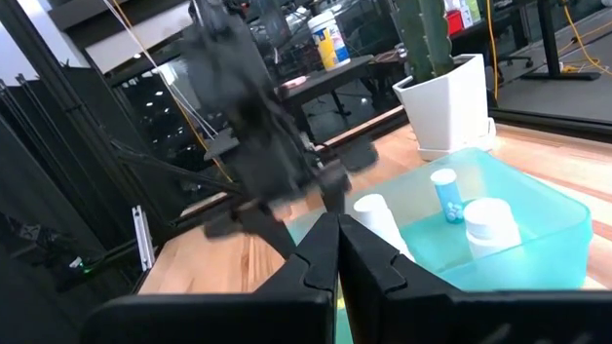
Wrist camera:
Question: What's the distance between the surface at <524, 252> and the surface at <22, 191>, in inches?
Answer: Looks like 97.1 inches.

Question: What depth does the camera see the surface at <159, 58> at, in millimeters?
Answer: I'd estimate 3168 millimeters.

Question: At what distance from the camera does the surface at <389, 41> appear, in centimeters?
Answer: Depth: 348.7 centimeters.

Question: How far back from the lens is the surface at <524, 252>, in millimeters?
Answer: Its depth is about 221 millimeters.

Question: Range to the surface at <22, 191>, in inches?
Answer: It's about 73.5 inches away.

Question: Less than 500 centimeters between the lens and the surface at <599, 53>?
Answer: Yes

